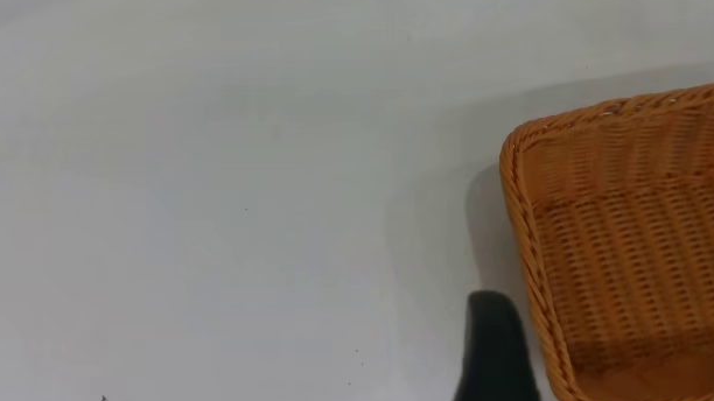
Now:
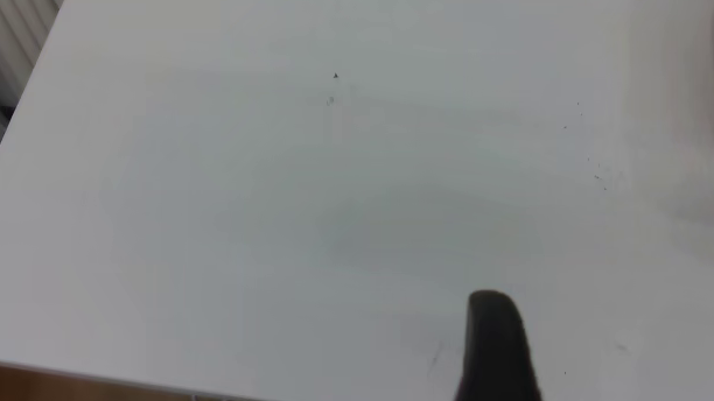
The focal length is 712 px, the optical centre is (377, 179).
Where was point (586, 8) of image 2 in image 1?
[343, 233]
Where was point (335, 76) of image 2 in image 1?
[102, 400]
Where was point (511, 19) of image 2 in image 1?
[272, 269]
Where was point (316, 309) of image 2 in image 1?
out of view
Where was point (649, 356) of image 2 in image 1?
out of view
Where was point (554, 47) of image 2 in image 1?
[321, 290]
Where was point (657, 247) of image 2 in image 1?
out of view
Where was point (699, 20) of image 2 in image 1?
[452, 214]
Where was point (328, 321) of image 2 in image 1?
out of view
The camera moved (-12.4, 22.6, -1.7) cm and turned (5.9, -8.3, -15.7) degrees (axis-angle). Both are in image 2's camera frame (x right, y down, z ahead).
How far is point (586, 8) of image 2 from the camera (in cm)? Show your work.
In image 1: (343, 233)
Lens distortion: small
Corrected for the turn = (343, 233) rotated by (-5.9, 8.3, 15.7) degrees = (422, 310)
Parallax in y = 310 - 8 = 302 px
Pixels from centre = 310 - 179 = 131 px
Depth = (focal length * move down - pixels from centre * move ahead) / parallax = (712 * 22.6 - 131 * (-1.7)) / 302 = (16091.2 - (-222.7)) / 302 = 16313.9 / 302 = 54.0 cm
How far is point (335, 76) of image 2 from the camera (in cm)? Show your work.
In image 1: (102, 400)
Lens distortion: small
Corrected for the turn = (102, 400) rotated by (-5.9, 8.3, 15.7) degrees = (150, 400)
Parallax in y = 400 - 76 = 324 px
Pixels from centre = 400 - 179 = 221 px
Depth = (focal length * move down - pixels from centre * move ahead) / parallax = (712 * 22.6 - 221 * (-1.7)) / 324 = (16091.2 - (-375.7)) / 324 = 16466.9 / 324 = 50.8 cm
